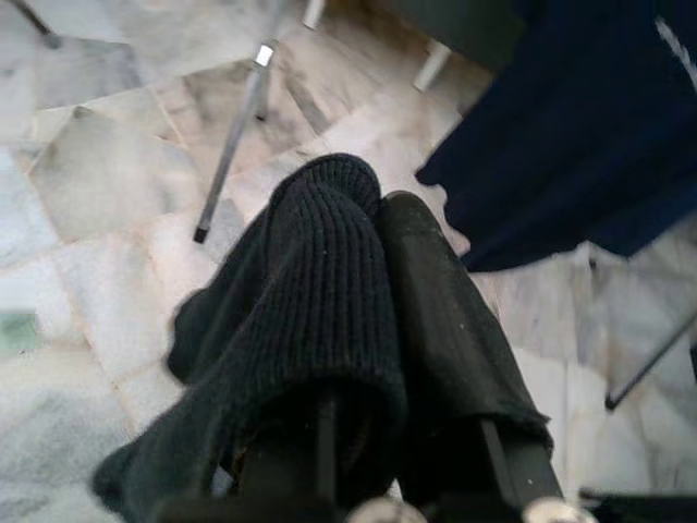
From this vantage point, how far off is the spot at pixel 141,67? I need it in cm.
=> 102.2 cm
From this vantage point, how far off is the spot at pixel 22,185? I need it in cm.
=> 80.3 cm
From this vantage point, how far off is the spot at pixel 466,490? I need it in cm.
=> 6.8 cm
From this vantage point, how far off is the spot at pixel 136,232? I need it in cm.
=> 84.0 cm
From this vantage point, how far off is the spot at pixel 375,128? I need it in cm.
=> 123.4 cm
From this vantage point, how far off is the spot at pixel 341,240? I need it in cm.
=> 6.6 cm
